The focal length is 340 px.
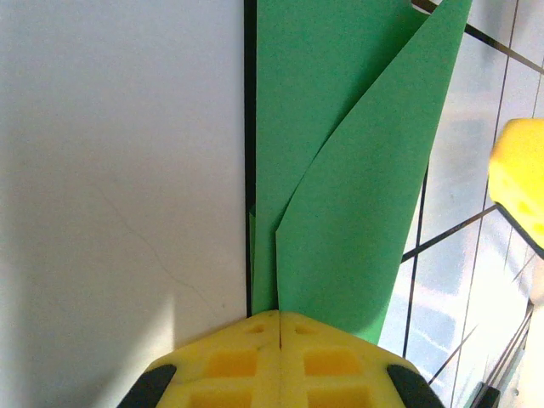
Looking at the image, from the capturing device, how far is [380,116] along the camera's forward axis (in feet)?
0.333

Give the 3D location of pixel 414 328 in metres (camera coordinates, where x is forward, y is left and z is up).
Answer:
(0.174, -0.075, -0.064)

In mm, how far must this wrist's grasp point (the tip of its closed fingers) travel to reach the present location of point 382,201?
51

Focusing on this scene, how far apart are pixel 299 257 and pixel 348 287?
0.023 m

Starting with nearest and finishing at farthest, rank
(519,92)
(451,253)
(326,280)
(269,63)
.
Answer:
(269,63) < (326,280) < (451,253) < (519,92)

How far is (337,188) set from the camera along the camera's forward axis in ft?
0.314

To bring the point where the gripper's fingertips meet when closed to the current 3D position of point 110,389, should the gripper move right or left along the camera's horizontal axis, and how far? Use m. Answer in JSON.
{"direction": "left", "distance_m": 0.033}

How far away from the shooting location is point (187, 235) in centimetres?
7.1

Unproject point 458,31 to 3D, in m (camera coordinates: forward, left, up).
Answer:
(0.111, -0.063, 0.059)

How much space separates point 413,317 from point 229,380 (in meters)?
0.139

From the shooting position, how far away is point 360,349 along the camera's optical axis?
0.070 m

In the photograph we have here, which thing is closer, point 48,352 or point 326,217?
point 48,352

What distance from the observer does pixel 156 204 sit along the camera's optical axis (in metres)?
0.065

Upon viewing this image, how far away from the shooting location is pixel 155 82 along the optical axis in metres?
0.061

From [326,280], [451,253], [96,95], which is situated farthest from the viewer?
[451,253]

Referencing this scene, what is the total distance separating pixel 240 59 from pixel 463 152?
0.151 metres

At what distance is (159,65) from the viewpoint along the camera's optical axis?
60mm

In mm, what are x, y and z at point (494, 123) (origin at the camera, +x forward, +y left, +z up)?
(205, -138, 51)

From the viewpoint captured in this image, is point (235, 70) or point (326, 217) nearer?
point (235, 70)

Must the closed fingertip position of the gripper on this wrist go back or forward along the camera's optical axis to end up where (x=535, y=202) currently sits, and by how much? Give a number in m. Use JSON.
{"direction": "forward", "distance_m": 0.020}

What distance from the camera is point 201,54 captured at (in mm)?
66

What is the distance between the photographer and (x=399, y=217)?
0.367 feet

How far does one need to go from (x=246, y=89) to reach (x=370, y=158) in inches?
1.80

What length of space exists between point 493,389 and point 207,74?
455 millimetres

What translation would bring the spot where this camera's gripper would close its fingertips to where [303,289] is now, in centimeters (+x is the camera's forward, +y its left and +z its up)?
(0.0, -0.8, 1.1)

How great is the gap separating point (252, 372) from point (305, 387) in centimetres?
1.8

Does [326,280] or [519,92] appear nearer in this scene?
[326,280]
